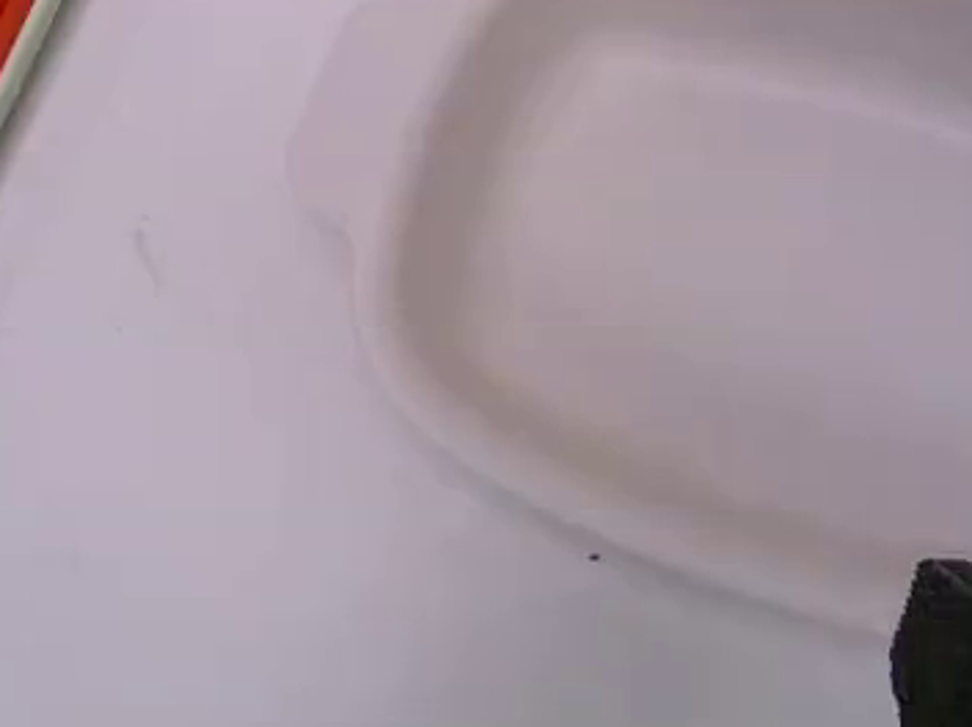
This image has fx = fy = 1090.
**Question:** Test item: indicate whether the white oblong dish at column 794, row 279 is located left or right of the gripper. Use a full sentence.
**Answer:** Horizontally, the white oblong dish at column 794, row 279 is offset from the gripper to the right.

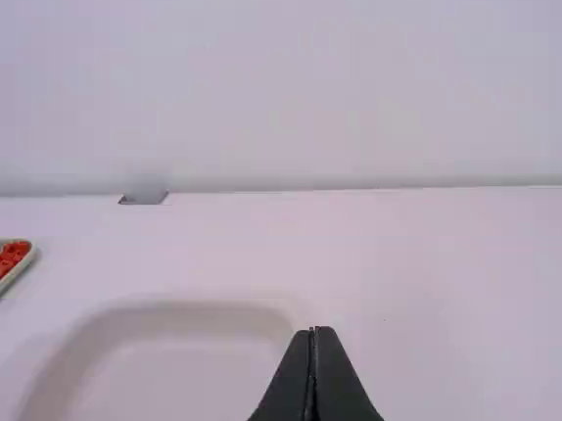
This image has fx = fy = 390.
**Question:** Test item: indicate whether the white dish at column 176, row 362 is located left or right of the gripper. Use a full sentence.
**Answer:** Horizontally, the white dish at column 176, row 362 is offset from the gripper to the left.

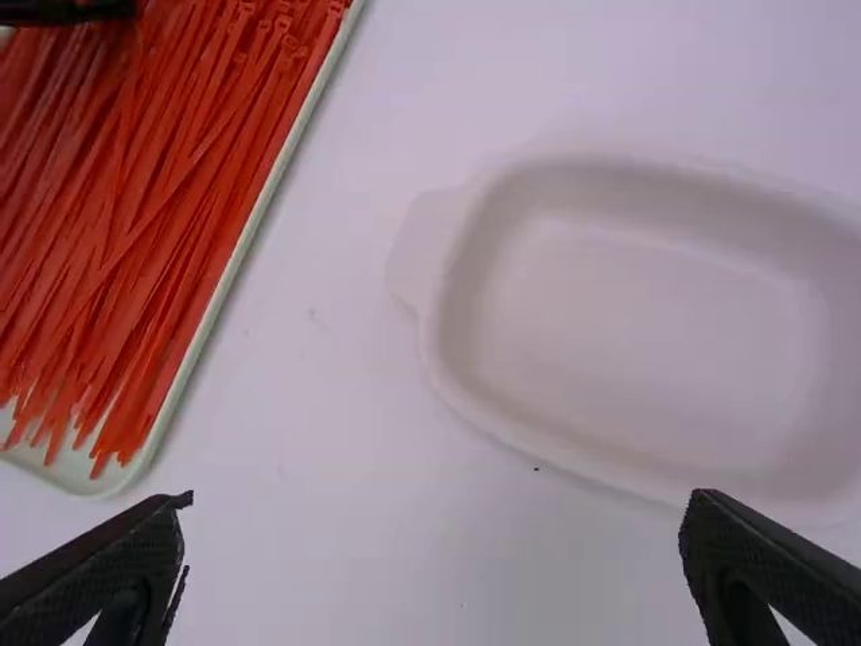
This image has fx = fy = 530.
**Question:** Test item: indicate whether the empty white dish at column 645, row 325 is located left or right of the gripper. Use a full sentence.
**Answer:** Horizontally, the empty white dish at column 645, row 325 is offset from the gripper to the right.

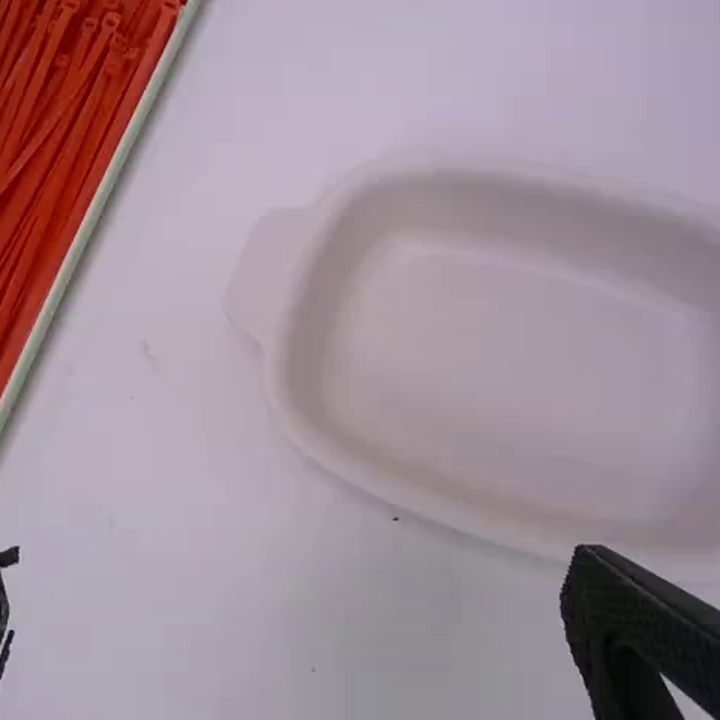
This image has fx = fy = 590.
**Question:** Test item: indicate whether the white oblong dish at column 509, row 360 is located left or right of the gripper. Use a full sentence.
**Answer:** Horizontally, the white oblong dish at column 509, row 360 is offset from the gripper to the right.

